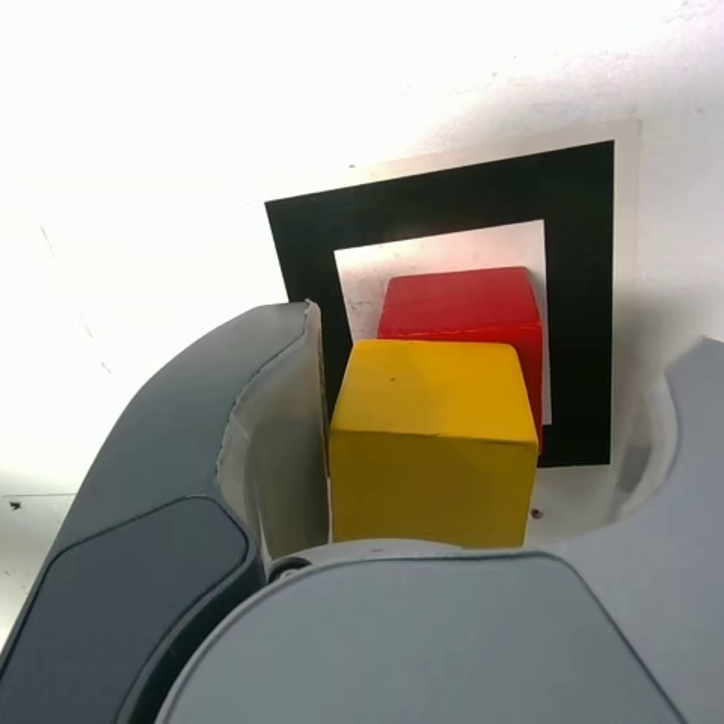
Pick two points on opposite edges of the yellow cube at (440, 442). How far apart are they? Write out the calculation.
Real span ≈ 4.1 cm
Opposite edges: (329, 438), (537, 447)
Apparent span = √((537 - 329)² + (447 - 438)²) = 208 px
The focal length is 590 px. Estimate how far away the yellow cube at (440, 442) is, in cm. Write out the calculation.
Distance from the camera = focal length × real span / apparent span = 590 × 4.1 / 208 = 11.6 cm
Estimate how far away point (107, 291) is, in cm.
20.6
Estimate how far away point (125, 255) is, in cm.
19.7
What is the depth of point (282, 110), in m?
0.165
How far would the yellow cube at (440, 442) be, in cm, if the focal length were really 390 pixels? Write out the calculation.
Distance from the camera = focal length × real span / apparent span = 390 × 4.1 / 208 = 7.7 cm
